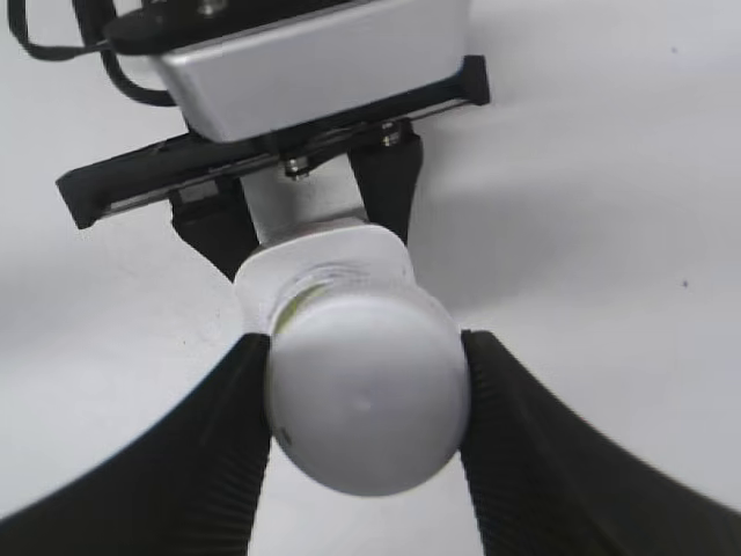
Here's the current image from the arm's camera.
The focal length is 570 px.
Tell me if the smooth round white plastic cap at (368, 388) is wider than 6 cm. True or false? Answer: False
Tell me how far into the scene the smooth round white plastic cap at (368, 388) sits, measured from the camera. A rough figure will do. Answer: The depth of the smooth round white plastic cap at (368, 388) is 0.11 m.
